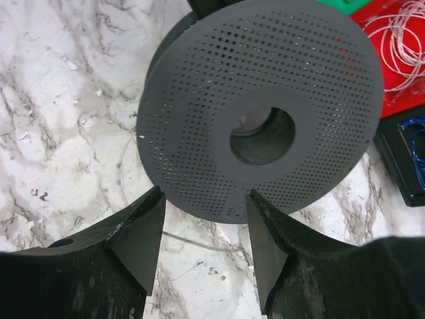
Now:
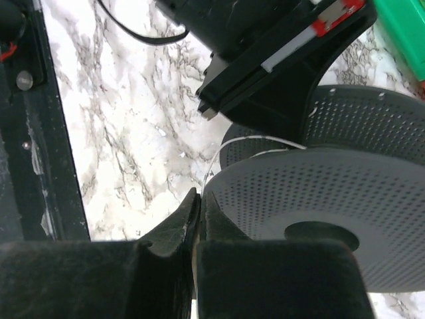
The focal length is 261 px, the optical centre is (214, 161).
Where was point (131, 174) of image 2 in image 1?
[24, 116]
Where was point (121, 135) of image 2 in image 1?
[9, 65]
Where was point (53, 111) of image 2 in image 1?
out of view
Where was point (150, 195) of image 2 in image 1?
[53, 142]
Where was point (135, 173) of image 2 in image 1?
[32, 115]
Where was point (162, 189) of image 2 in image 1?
[71, 134]
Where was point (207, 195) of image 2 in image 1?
on the gripper
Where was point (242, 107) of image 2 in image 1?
moved
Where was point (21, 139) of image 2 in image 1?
out of view
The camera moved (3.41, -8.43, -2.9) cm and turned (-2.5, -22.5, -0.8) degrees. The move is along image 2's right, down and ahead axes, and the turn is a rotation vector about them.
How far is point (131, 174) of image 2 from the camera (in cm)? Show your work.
Same point in image 1: (24, 116)
Lens distortion: small
With the camera's turn undone = (24, 116) rotated by (2.5, 22.5, 0.8) degrees = (151, 111)
Disparity in y = 111 - 174 = -63 px
Pixels from centre = 111 - 161 = -50 px
Depth = (focal length · move down - pixels from centre · move ahead) / disparity = (261 · (-8.43) - (-50) · (-2.9)) / (-63) = (-2200.23 - 145) / (-63) = -2345.23 / (-63) = 37.2 cm
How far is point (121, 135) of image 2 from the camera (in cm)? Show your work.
Same point in image 1: (9, 65)
Lens distortion: small
With the camera's turn undone = (9, 65) rotated by (2.5, 22.5, 0.8) degrees = (140, 69)
Disparity in y = 69 - 135 = -66 px
Pixels from centre = 69 - 161 = -92 px
Depth = (focal length · move down - pixels from centre · move ahead) / disparity = (261 · (-8.43) - (-92) · (-2.9)) / (-66) = (-2200.23 - 266.8) / (-66) = -2467.03 / (-66) = 37.4 cm
